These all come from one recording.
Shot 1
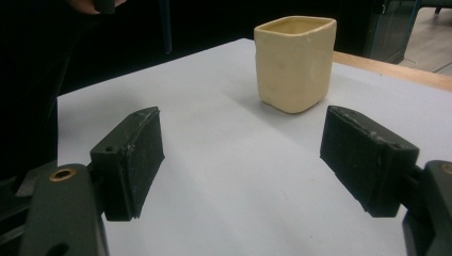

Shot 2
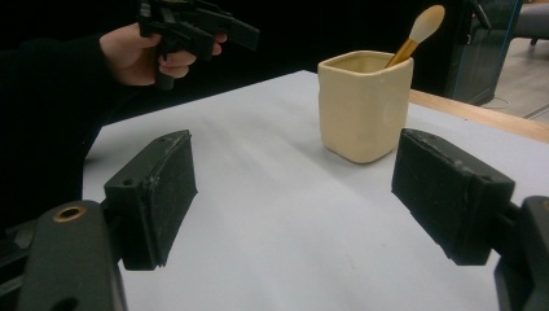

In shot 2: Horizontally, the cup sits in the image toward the right.
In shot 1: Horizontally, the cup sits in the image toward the right.
